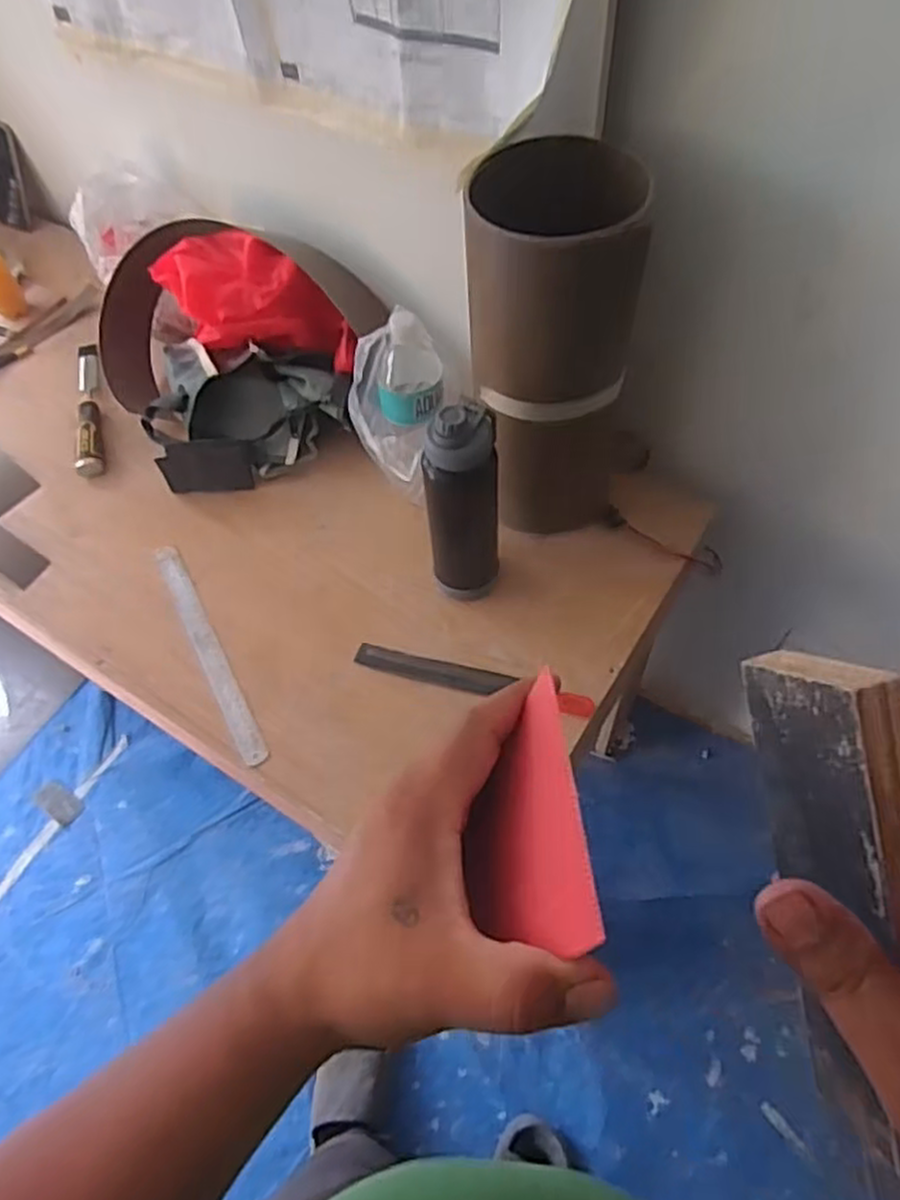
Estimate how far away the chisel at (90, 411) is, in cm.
111.4
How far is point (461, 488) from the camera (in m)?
0.796
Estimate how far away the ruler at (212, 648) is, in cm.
90.2
